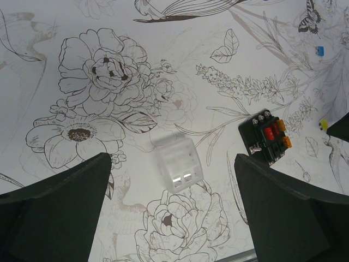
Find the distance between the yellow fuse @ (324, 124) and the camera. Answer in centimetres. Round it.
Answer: 42 centimetres
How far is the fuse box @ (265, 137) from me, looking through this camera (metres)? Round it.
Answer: 0.32 metres
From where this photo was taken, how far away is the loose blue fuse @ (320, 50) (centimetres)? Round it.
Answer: 42 centimetres
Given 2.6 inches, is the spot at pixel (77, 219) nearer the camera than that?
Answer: No
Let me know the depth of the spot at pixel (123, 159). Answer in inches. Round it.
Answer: 10 inches
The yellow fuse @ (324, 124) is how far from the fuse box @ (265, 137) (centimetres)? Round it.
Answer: 19 centimetres
